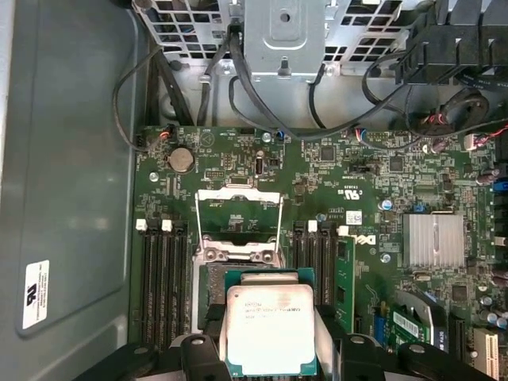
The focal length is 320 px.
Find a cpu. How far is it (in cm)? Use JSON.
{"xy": [270, 325], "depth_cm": 15.2}
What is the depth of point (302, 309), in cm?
15.2
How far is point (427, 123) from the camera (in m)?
0.261
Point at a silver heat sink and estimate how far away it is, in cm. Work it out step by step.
Location: (432, 237)
Endpoints: (403, 241), (464, 240)
Size in the image = √((464 - 403)² + (241 - 240)²) = 61 px
Real size ≈ 4.7 cm
Depth = focal length · real size / size in the image = 320 · 4.7 / 61 = 24.7 cm
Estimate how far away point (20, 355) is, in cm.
14.4
